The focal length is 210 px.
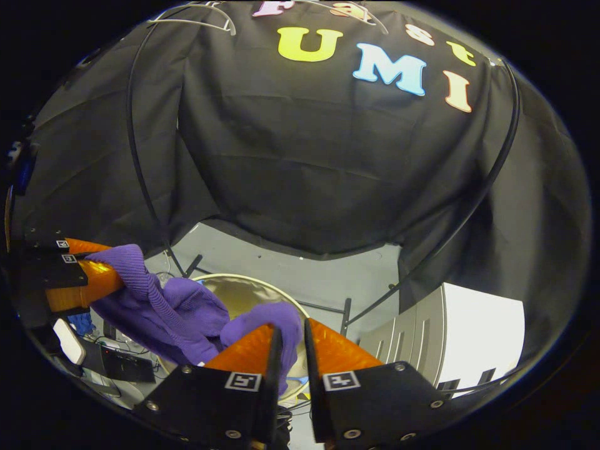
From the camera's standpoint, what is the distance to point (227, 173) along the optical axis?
3.252 feet

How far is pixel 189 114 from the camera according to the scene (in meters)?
0.76

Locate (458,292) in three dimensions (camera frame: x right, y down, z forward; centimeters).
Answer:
(41.6, 19.5, 37.4)

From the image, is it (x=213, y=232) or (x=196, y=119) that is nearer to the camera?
(x=196, y=119)

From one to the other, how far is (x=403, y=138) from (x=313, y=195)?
1.899ft

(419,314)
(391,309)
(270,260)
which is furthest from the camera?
(270,260)

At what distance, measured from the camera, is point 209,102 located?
0.73 m

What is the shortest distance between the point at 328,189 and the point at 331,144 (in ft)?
0.90

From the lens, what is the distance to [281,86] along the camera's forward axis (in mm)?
676

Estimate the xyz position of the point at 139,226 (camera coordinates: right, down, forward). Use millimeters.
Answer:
(-833, 3, 799)

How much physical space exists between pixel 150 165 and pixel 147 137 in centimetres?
17.1

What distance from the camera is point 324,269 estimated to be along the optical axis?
1206 millimetres

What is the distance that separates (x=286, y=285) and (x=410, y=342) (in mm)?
805

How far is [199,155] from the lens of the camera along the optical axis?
92.9cm

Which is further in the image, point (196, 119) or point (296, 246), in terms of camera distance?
point (296, 246)

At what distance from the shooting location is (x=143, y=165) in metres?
0.74

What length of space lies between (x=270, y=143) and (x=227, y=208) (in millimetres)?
516

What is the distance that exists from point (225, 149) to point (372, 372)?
3.484 ft

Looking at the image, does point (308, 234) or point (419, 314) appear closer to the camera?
point (419, 314)

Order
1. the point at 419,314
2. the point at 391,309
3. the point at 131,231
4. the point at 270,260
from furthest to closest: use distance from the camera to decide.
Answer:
the point at 270,260
the point at 391,309
the point at 131,231
the point at 419,314

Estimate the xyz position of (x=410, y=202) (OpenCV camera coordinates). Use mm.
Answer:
(645, -148, 1036)

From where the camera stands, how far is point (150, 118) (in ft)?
2.15

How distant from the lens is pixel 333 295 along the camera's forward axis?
3.440 ft
